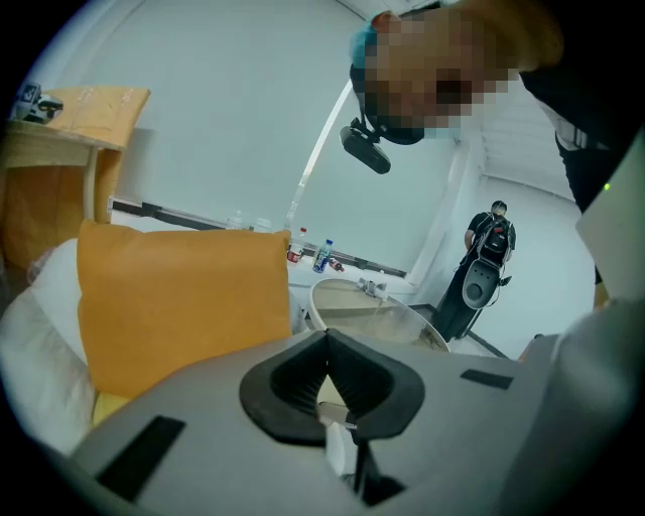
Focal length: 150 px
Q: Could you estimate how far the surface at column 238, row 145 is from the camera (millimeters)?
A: 603 millimeters
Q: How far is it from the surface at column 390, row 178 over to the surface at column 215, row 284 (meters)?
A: 1.363 meters
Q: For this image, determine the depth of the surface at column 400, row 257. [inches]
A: 64.1 inches
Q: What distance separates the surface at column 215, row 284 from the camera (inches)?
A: 9.1 inches
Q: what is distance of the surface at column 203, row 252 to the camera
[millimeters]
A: 226 millimeters
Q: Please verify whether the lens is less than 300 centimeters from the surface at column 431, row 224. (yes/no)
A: Yes
